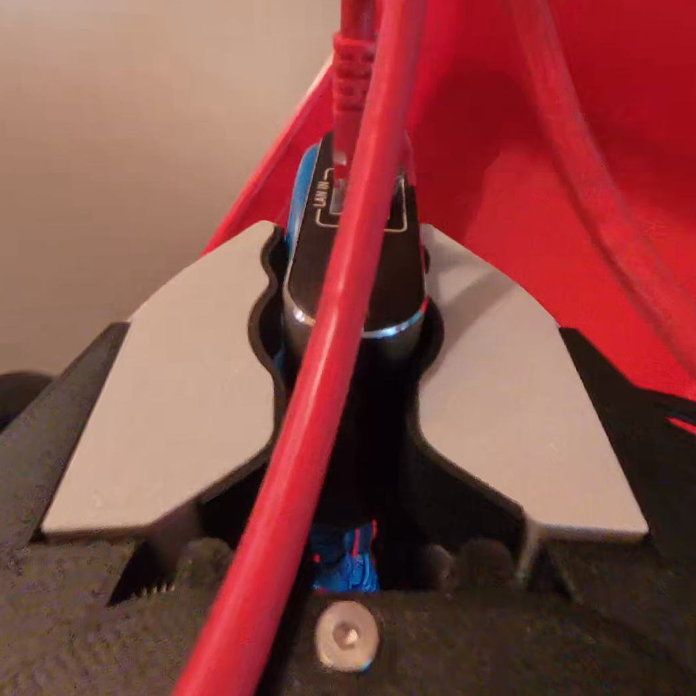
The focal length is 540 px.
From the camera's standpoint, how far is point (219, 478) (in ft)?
0.234

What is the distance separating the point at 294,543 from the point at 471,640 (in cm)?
1.8

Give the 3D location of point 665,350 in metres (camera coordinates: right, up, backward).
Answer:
(0.153, 0.001, -0.264)

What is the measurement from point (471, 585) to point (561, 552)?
0.012 metres

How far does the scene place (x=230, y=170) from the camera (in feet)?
1.012

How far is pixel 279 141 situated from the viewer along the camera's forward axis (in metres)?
0.196

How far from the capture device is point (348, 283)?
0.067 meters

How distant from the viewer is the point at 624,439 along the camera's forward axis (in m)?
0.077

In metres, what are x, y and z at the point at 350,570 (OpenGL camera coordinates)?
(0.000, -0.041, -0.110)

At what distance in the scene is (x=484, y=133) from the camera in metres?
0.286

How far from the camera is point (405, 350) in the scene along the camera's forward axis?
8.4cm

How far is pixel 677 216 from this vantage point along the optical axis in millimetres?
269

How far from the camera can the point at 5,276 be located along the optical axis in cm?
32.4

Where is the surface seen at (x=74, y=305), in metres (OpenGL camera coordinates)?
(-0.160, 0.027, -0.316)
